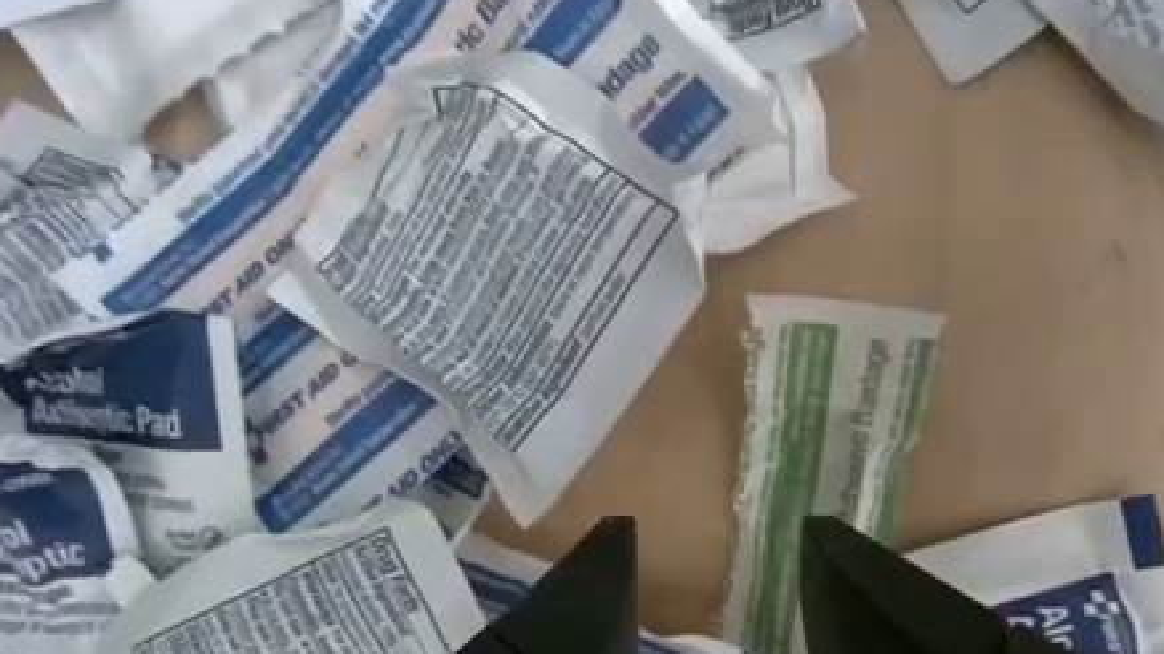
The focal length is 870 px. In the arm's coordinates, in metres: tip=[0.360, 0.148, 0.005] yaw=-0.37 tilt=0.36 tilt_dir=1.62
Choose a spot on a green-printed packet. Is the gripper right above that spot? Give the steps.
Green-printed packet: pixel (830, 434)
Spot straight below the gripper: (745, 551)
Offset right in the image ≈ 0.012 m
Offset up in the image ≈ 0.016 m
Image right, in the arm's axes = (cos(yaw), sin(yaw)) = (cos(-0.37), sin(-0.37)) = (0.932, -0.362)
Image up, in the arm's axes = (-sin(yaw), cos(yaw)) = (0.362, 0.932)
Move = offset right × image right + offset up × image up = 0.012 × (0.932, -0.362) + 0.016 × (0.362, 0.932) = (0.017, 0.011) m
Target = tip + move = (0.360, 0.148) + (0.017, 0.011) = (0.377, 0.159) m
Length of the move = √(0.017² + 0.011²) = 0.02025 m
Lined up (within 0.02 m)? 0.02025 ≥ 0.02, so no
